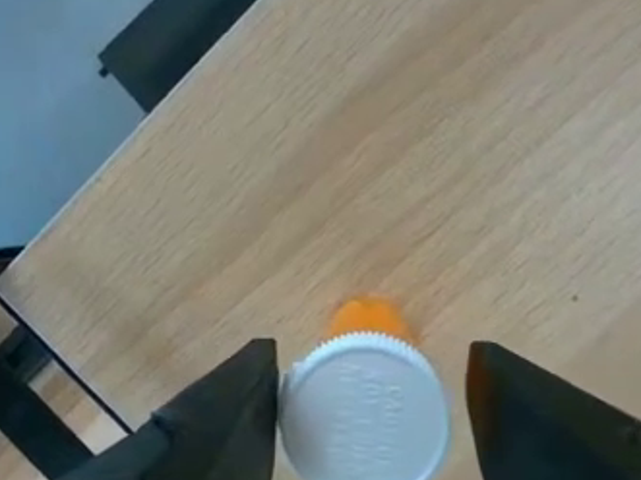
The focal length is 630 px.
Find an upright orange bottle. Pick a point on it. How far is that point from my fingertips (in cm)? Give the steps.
Where the fingertips would meet: at (385, 372), depth ≈ 11.0 cm
Upright orange bottle: at (365, 417), depth ≈ 9.1 cm
Forward = object depth − fingertip depth = 9.1 − 11.0 = -1.9 cm
Right of the fingertips ≈ -0.5 cm
Down from the fingertips ≈ 0.3 cm
Total distance = √(forward² + right² + down²) = √((-1.9)² + (-0.5)² + 0.3²) = 2.0 cm
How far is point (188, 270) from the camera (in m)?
0.157
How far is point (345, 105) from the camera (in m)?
0.150
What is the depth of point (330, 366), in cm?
9.3
